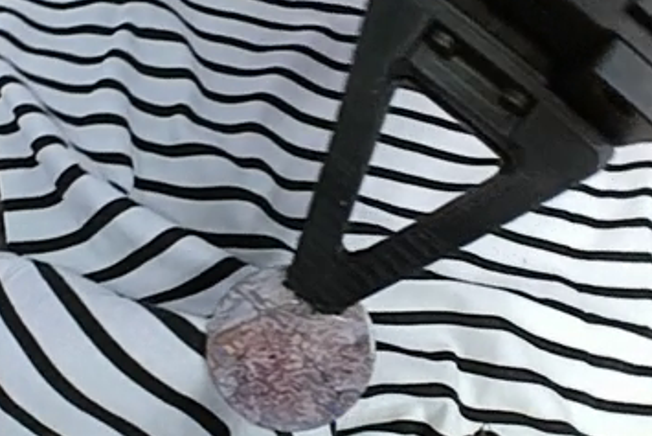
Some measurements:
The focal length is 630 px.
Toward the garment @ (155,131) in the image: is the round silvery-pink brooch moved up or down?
up
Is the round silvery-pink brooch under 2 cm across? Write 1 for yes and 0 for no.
0
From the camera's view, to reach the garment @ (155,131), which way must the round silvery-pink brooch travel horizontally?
left
